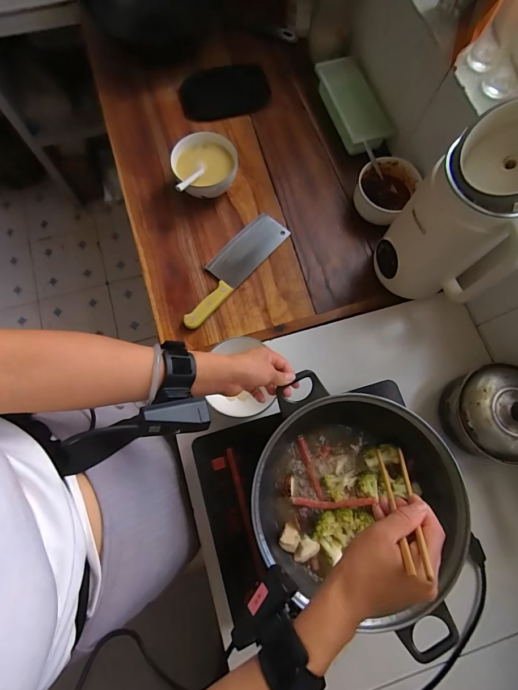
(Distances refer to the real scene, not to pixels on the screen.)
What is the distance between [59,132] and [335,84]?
1077 mm

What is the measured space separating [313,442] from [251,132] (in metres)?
0.701

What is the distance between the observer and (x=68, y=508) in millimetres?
284

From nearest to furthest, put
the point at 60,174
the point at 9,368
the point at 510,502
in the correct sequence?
the point at 9,368
the point at 510,502
the point at 60,174

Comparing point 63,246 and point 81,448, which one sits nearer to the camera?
point 81,448

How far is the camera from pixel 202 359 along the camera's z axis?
37.8cm

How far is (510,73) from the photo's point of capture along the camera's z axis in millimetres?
507

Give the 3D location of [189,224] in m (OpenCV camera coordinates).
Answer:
(-0.145, -0.253, 0.693)

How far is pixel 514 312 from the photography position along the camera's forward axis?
21.76 inches

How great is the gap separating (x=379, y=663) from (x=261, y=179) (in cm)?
91.2

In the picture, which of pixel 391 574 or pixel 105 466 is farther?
pixel 105 466

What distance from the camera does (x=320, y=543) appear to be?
0.463 meters

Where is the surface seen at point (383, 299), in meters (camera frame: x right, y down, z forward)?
(0.244, -0.090, 0.650)

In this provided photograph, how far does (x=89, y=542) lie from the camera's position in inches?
11.97

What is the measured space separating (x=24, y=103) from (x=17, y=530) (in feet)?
4.971

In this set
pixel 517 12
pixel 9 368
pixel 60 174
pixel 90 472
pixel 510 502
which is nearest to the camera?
pixel 9 368

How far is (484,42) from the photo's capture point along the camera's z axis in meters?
0.512

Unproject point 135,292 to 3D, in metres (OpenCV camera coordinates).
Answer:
(-0.544, -0.233, 1.453)

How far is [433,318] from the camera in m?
0.671

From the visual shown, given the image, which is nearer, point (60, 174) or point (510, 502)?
point (510, 502)

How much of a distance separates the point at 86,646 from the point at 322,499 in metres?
0.314

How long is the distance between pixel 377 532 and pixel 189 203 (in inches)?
26.56

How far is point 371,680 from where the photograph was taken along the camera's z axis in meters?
0.507
